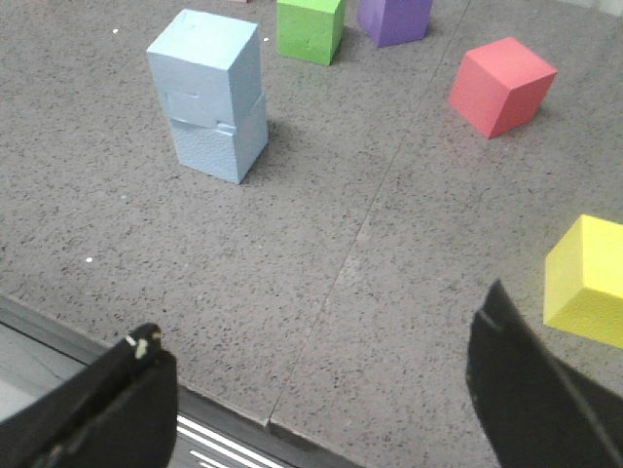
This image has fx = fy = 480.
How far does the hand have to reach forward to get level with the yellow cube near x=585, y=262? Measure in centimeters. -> approx. 19 centimeters
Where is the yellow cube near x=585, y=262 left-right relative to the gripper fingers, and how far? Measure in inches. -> 7 inches right
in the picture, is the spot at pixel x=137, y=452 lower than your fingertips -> yep
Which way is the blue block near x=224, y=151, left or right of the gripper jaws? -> left
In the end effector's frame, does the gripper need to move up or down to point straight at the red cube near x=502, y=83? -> up
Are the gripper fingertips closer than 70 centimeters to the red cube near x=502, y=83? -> yep
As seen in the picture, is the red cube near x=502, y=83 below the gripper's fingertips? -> nope
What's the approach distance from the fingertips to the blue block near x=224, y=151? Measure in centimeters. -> approx. 29 centimeters
